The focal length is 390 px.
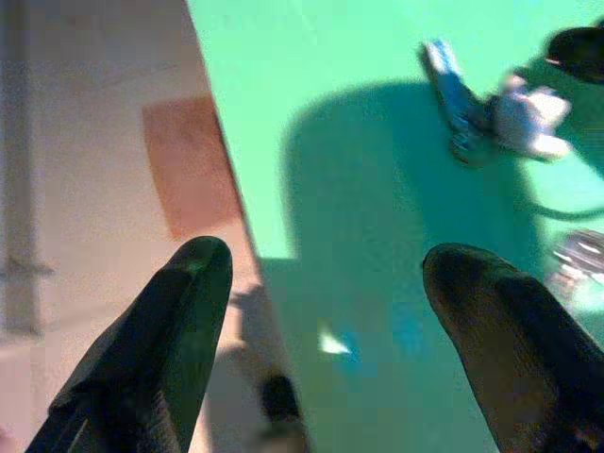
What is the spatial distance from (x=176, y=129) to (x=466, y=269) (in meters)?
0.882

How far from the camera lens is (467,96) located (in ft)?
0.674

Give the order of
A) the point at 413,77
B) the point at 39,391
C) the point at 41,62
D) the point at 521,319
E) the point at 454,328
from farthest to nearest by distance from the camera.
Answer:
the point at 41,62 → the point at 39,391 → the point at 413,77 → the point at 454,328 → the point at 521,319

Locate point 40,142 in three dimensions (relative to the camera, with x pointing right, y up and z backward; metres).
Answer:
(-0.610, 0.192, -0.864)

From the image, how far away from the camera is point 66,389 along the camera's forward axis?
0.061m

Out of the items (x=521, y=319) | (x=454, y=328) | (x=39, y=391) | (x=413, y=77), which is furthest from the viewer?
(x=39, y=391)

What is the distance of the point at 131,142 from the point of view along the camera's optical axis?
86.3 centimetres

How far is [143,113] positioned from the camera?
2.878 ft

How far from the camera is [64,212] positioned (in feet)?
2.722

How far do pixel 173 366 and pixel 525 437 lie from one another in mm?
60

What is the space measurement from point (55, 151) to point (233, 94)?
81.4cm

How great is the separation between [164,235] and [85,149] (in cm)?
28.0

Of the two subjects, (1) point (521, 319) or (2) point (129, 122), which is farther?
(2) point (129, 122)

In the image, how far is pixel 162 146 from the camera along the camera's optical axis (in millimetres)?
861

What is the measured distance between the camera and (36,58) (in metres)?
0.909

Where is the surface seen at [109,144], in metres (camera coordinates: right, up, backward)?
(-0.451, 0.185, -0.863)

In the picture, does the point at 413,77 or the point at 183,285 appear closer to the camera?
the point at 183,285

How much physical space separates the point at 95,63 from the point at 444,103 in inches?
37.95

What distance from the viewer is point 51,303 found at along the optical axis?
782 millimetres

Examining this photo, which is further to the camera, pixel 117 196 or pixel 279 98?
pixel 117 196

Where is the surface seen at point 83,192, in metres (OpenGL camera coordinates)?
(-0.495, 0.074, -0.839)

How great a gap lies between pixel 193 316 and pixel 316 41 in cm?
22.9

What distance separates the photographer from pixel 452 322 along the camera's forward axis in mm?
90
